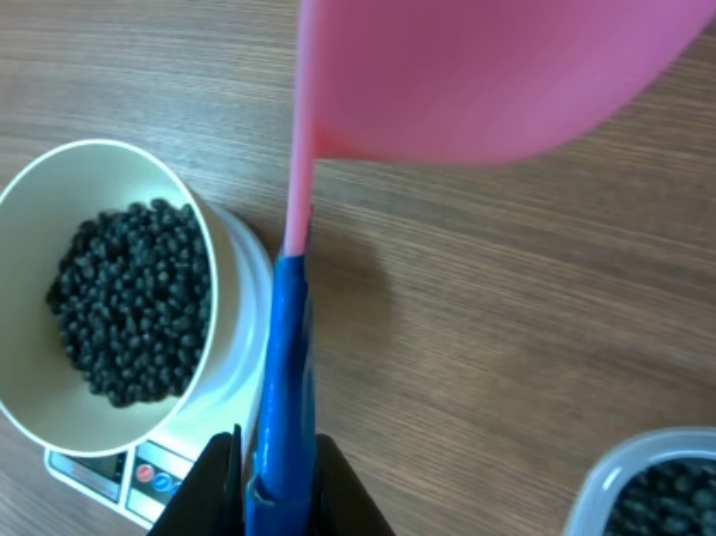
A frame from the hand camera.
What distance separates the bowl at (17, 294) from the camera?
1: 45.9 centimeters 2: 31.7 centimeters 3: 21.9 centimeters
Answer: 2
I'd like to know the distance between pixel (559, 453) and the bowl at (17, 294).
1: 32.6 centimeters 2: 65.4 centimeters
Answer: 1
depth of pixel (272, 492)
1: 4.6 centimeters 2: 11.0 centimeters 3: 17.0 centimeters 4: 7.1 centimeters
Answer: 4
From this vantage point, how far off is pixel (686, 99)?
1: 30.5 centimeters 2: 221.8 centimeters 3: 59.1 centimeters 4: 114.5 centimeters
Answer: 1
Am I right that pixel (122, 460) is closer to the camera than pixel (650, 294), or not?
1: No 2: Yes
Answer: 1
